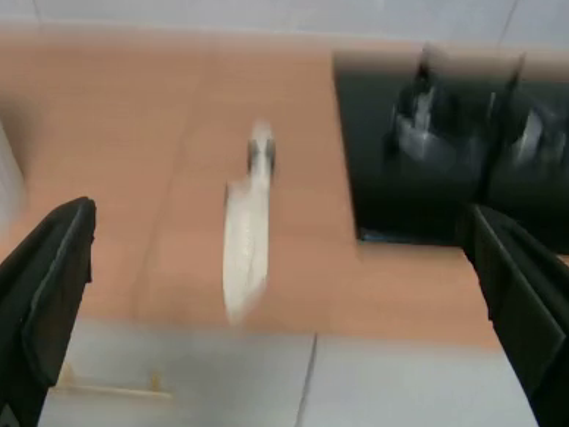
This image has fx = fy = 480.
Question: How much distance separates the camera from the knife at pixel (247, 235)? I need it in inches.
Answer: 17.8 in

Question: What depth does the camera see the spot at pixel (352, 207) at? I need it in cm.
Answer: 51.4 cm

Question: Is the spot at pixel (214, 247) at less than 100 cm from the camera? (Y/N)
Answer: Y

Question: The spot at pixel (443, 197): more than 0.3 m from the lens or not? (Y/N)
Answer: Y

